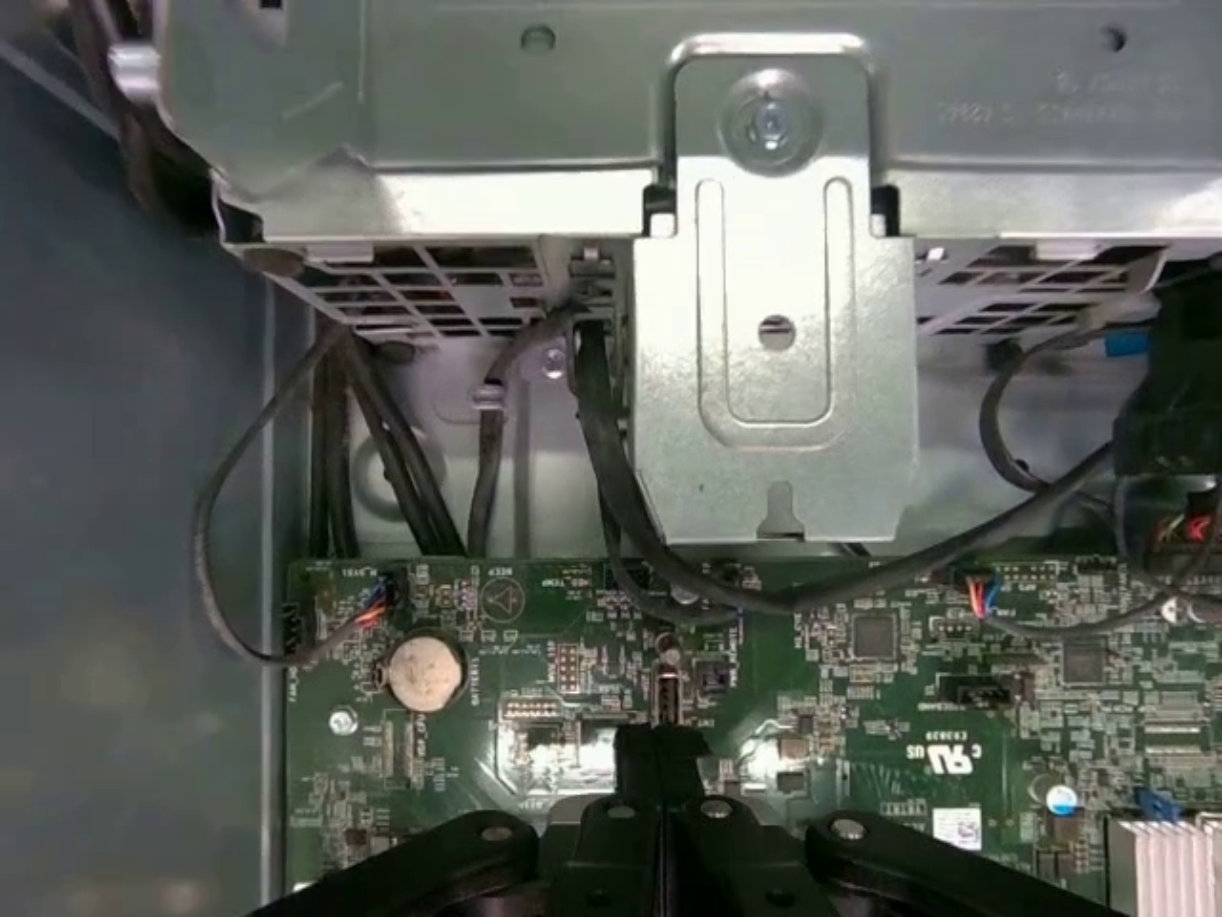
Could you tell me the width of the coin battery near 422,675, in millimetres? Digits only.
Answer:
20
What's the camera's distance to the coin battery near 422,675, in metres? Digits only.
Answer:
0.203
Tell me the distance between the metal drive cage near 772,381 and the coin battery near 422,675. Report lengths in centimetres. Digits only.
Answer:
12.8
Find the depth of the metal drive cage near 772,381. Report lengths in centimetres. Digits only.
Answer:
12.9
